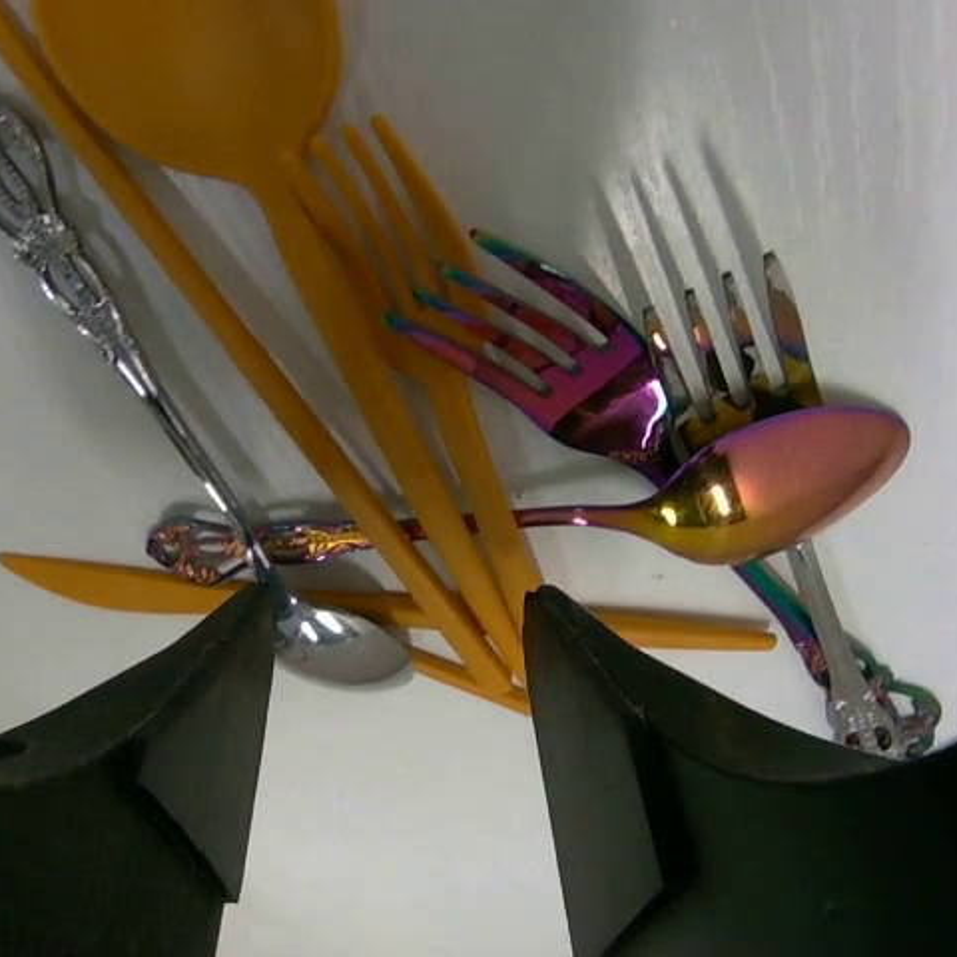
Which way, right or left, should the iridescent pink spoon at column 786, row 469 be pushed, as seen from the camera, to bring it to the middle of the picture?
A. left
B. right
A
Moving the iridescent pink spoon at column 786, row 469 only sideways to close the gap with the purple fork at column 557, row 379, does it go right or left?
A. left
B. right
A
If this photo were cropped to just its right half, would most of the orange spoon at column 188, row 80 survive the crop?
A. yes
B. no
B
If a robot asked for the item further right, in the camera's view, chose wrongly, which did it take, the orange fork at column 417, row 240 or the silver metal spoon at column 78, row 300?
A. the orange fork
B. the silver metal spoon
B
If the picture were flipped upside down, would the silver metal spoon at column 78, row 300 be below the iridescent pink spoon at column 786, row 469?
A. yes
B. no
A
